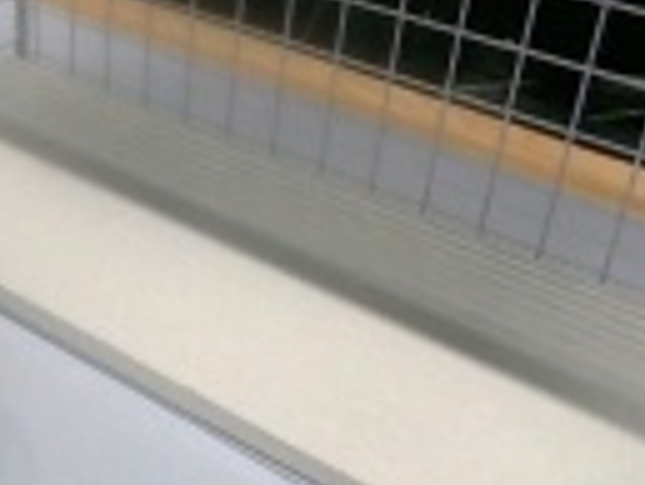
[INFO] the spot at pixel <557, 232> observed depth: 19.0 in
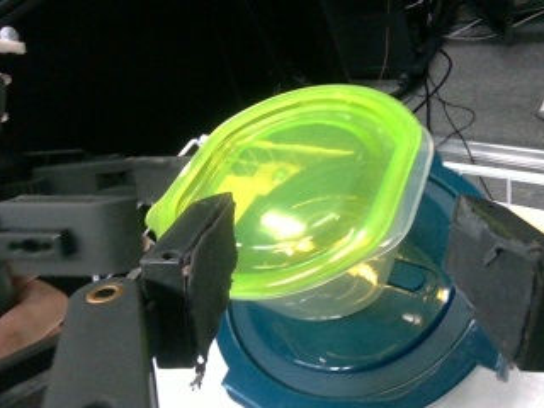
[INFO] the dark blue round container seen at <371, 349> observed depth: 5.8 in
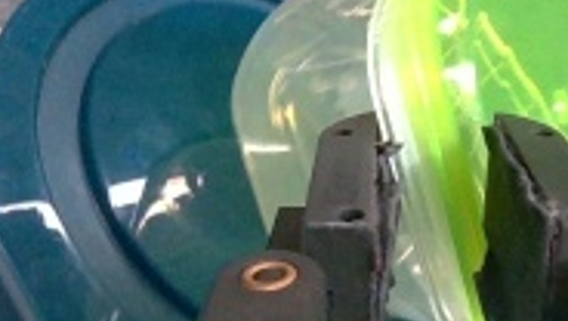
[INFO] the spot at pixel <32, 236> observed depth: 5.2 in
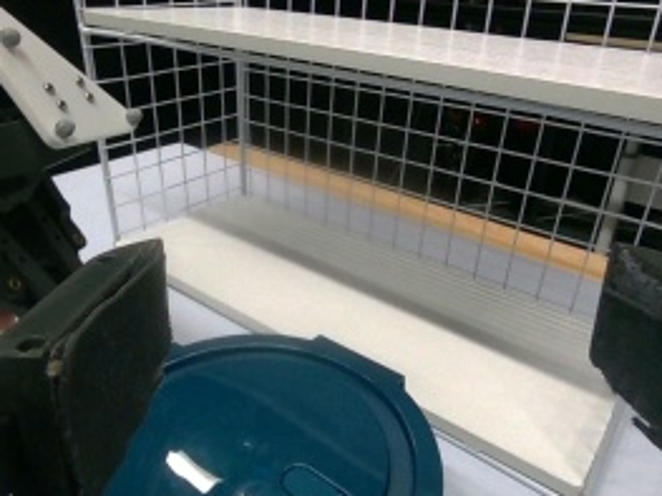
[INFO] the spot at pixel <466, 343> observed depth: 14.2 in
